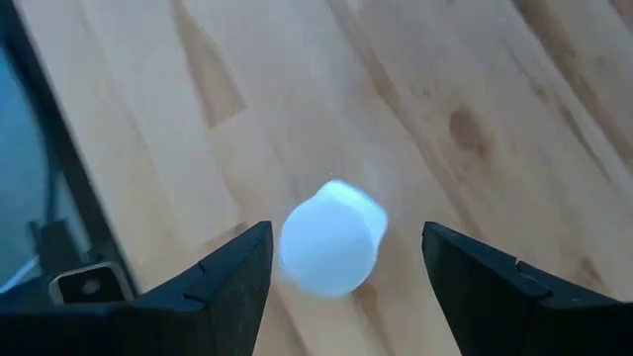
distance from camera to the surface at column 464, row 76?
204 mm

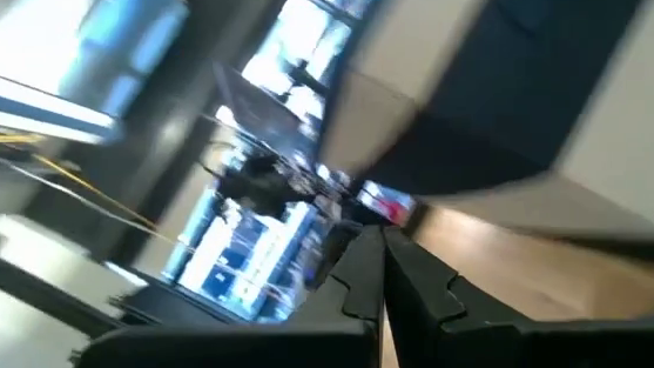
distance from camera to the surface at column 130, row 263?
4013 mm

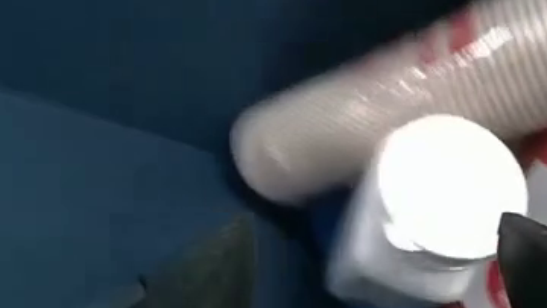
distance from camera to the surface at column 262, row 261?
191 mm

